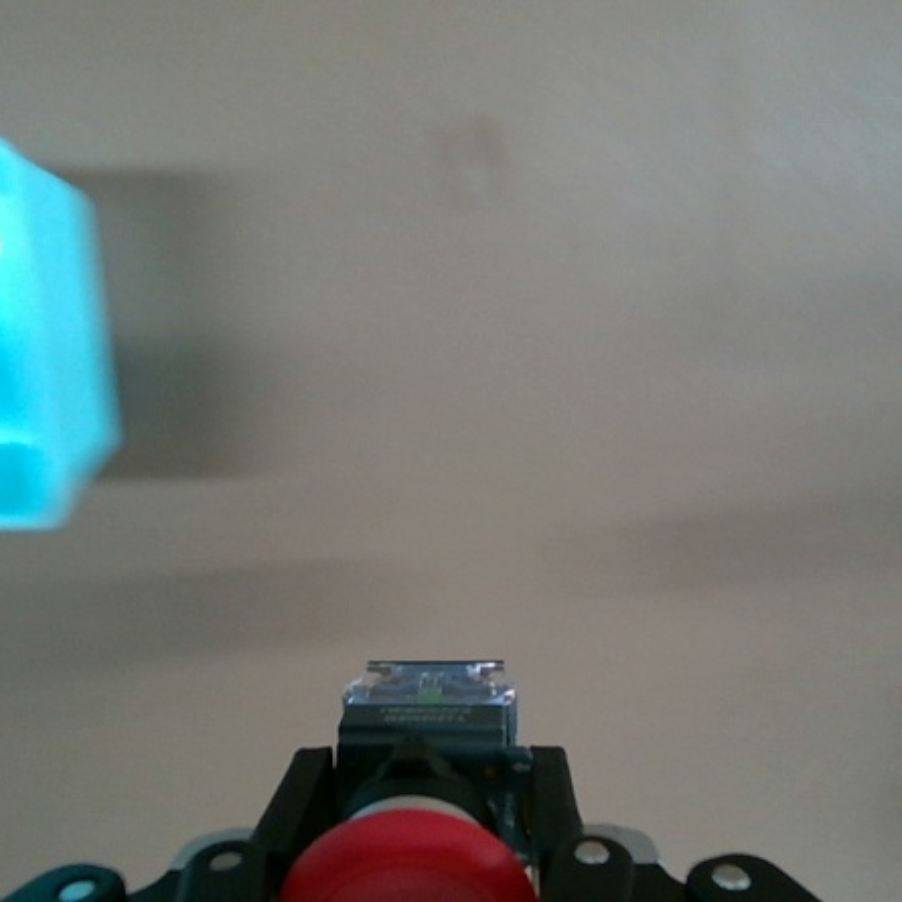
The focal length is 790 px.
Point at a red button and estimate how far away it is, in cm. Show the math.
Pixel: (408, 892)
Endpoints: (282, 888), (534, 888)
Apparent span = 534 − 282 = 252 px
Real span ≈ 3.5 cm
Depth = focal length × real span / apparent span = 790 × 3.5 / 252 = 11.0 cm
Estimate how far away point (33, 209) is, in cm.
21.7
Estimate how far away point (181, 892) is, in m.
0.106
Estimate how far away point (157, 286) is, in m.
0.280
